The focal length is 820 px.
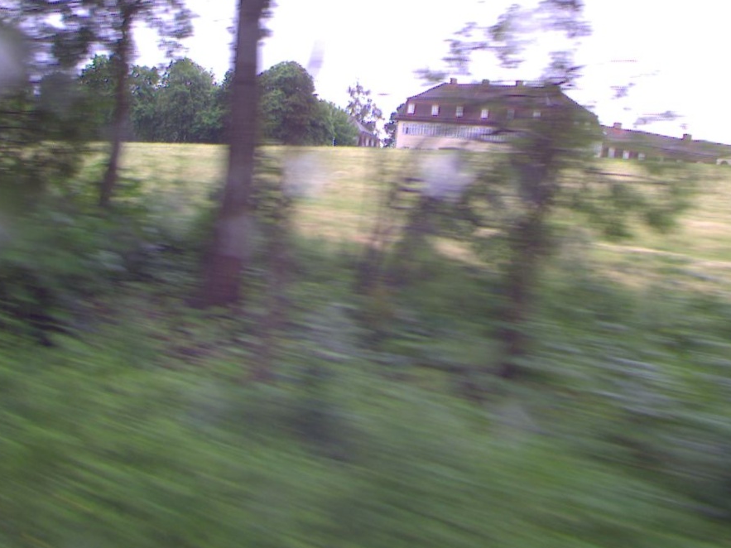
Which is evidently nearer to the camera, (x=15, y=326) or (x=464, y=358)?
(x=15, y=326)

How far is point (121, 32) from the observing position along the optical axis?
7.17 metres

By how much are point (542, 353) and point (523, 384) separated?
21 cm

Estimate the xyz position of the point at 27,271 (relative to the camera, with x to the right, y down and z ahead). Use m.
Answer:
(-1.82, -0.02, 4.38)

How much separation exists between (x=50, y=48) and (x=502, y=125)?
4.53 m

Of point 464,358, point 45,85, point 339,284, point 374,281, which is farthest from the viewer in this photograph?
point 45,85

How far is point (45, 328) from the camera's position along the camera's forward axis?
4571 mm

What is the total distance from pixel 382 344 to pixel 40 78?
457cm

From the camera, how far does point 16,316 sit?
4634 millimetres

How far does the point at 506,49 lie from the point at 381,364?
295 centimetres

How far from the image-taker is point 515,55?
25.0 ft

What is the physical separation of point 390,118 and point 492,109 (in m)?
1.47

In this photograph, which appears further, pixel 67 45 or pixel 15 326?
pixel 67 45

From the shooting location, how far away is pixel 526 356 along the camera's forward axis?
197 inches

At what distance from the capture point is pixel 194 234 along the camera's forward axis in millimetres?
7930

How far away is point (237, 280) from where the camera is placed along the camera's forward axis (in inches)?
226

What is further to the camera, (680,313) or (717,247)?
(717,247)

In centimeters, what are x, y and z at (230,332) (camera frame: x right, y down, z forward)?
(-90, 37, 544)

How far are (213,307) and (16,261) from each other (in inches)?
61.3

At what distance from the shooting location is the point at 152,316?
5.96 metres

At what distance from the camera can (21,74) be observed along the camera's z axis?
7.58 m

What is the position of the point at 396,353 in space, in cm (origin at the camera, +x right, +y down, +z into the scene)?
(20, 47, 510)

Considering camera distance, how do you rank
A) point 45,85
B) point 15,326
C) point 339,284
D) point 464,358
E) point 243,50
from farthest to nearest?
1. point 45,85
2. point 339,284
3. point 243,50
4. point 464,358
5. point 15,326
